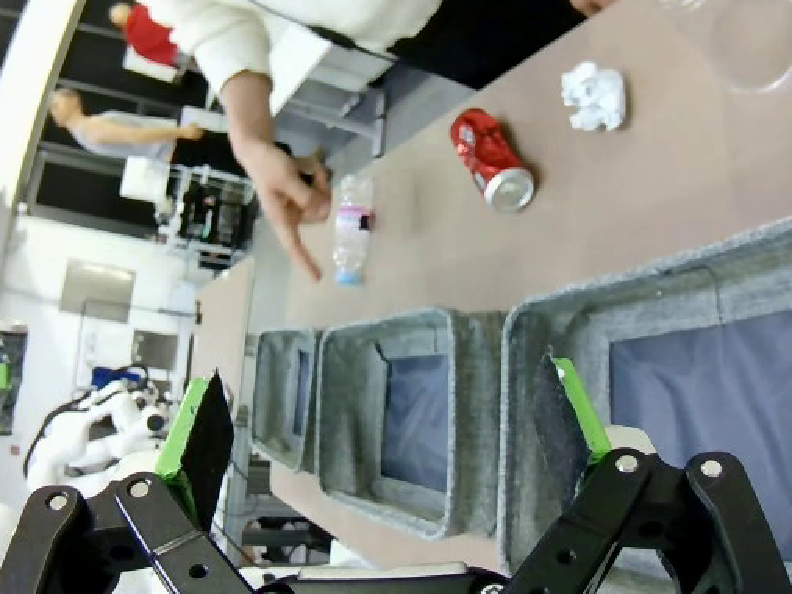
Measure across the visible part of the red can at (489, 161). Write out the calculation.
Actual size ≈ 4.9 cm
Edge pixels: (470, 173), (511, 149)
Size in the image = √((511 − 470)² + (173 − 149)²) = 48 px
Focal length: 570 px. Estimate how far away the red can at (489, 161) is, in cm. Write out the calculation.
Distance from the camera = focal length × actual size ÷ size in the image = 570 × 4.9 ÷ 48 = 58.2 cm
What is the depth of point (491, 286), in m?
0.586
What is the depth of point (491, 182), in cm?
53.3
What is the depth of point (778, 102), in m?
0.307
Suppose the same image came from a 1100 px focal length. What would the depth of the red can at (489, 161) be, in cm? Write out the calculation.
Distance from the camera = focal length × actual size ÷ size in the image = 1100 × 4.9 ÷ 48 = 112.3 cm
